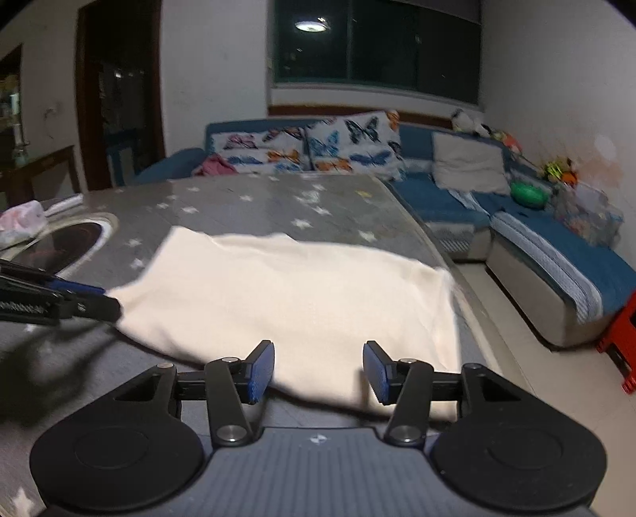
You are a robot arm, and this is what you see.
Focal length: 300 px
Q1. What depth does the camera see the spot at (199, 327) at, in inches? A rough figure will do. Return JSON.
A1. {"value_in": 8}

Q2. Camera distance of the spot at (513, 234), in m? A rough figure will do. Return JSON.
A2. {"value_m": 1.23}

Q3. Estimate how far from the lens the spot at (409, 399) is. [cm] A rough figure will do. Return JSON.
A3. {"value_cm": 7}

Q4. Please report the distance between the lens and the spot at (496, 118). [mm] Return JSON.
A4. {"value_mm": 2097}

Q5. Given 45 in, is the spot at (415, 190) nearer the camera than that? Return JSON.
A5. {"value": false}

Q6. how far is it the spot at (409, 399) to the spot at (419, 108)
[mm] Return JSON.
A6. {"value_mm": 2758}

